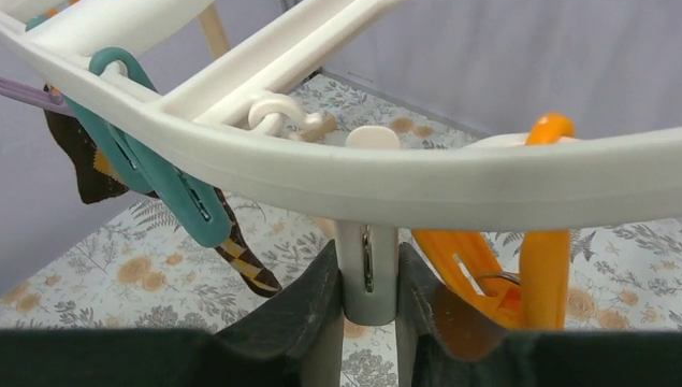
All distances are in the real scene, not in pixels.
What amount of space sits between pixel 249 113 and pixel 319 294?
1.65 inches

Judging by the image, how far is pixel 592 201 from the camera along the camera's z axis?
65mm

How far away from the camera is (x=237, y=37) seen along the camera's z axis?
0.812 m

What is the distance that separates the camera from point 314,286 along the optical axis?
0.104 metres

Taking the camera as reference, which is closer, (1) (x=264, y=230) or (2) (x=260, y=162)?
(2) (x=260, y=162)

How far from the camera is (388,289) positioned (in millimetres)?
112

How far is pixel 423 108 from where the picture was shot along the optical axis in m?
0.780

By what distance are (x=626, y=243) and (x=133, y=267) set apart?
25.14 inches

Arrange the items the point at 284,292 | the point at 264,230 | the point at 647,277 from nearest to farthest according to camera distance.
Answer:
the point at 284,292
the point at 647,277
the point at 264,230

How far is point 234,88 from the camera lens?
10.5cm

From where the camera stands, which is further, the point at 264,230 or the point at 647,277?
the point at 264,230

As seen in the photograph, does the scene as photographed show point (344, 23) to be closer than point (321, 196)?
No

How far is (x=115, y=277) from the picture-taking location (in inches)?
25.39

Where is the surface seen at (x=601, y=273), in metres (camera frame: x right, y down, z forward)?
(0.302, 0.092, 0.514)

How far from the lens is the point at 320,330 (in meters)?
0.082

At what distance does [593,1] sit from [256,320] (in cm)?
55.2

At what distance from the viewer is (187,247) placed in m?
0.658

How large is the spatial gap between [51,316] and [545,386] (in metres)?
0.718

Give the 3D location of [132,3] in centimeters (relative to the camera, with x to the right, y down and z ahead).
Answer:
(-6.7, -6.1, 15.4)

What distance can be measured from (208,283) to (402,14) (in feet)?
1.560

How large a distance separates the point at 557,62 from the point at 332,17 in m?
0.542

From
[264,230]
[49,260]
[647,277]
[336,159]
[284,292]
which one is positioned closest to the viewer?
[336,159]

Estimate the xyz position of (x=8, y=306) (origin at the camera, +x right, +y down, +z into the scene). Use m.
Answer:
(-0.443, 0.151, 0.645)
